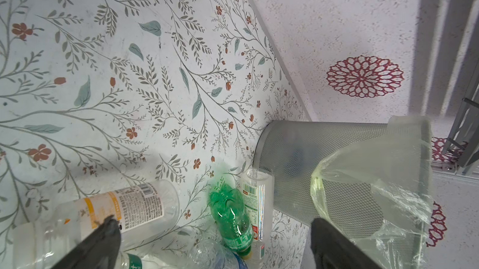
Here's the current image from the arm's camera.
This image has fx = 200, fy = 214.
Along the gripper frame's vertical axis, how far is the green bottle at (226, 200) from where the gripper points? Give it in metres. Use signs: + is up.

-0.190

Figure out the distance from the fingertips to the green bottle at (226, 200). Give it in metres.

0.266

